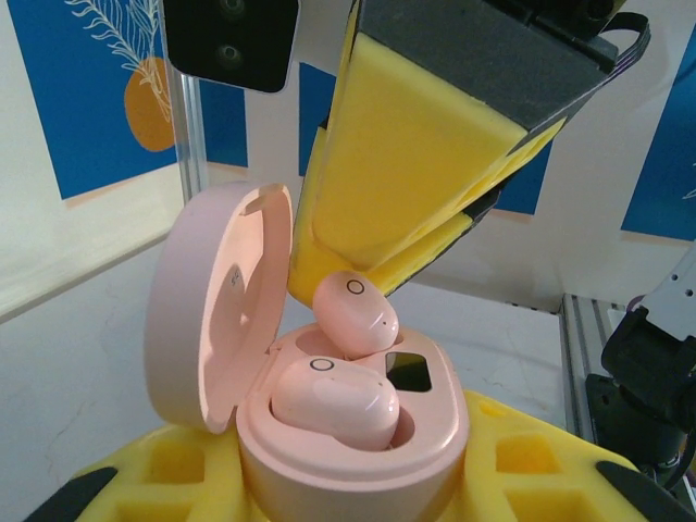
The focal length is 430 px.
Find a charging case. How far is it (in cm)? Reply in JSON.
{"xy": [215, 359], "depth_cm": 7.4}
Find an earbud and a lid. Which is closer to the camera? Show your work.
Earbud: pixel (353, 314), depth ≈ 9.0 cm
Lid: pixel (211, 290), depth ≈ 6.0 cm
Depths: 6.0 < 9.0
Answer: lid
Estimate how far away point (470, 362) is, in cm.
54.3
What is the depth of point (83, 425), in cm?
42.6
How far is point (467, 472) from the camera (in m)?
0.061
